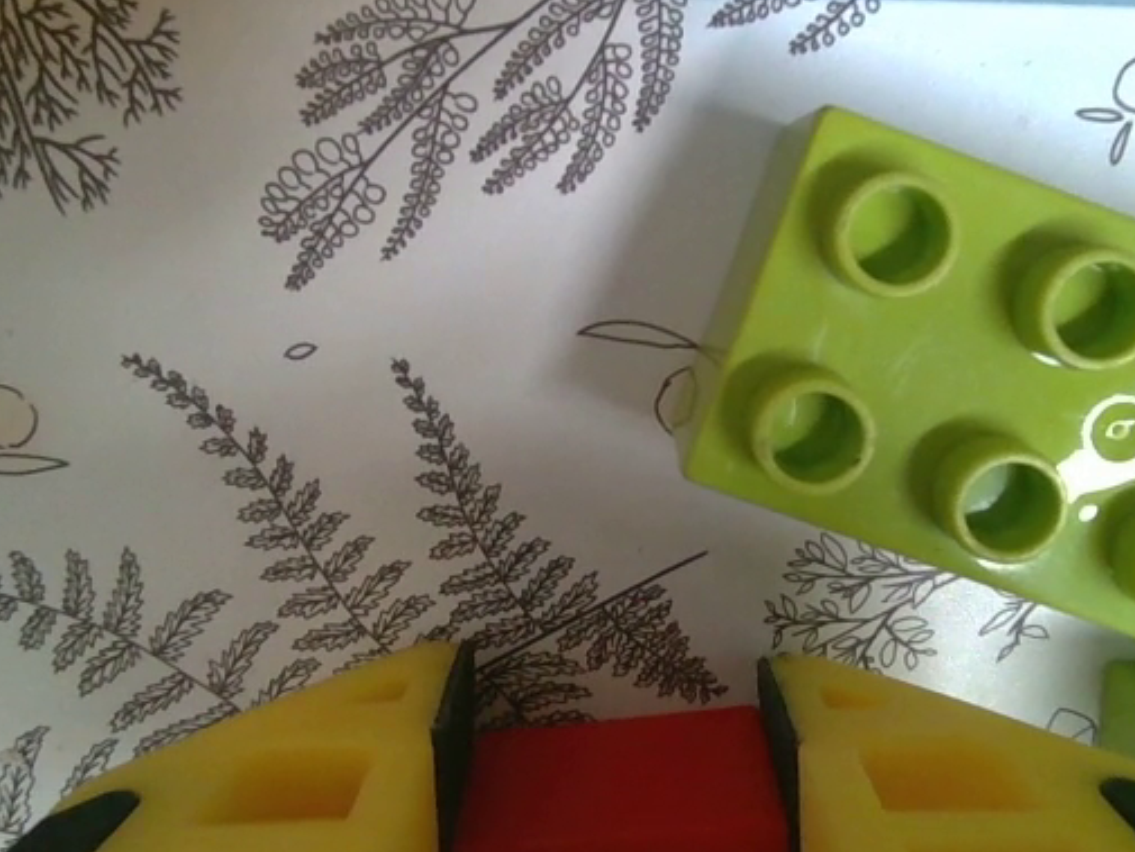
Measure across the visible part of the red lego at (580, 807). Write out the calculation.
Real size: about 3.0 cm
Edge pixels: (464, 807), (783, 807)
Size in pixels = 783 - 464 = 319 px
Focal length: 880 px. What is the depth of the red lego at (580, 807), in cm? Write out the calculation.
Distance from the camera = focal length * real size / size in pixels = 880 * 3.0 / 319 = 8.3 cm
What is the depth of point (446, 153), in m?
0.086
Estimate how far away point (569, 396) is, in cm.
9.0
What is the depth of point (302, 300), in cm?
8.9
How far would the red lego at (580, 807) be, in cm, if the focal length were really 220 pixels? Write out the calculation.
Distance from the camera = focal length * real size / size in pixels = 220 * 3.0 / 319 = 2.1 cm
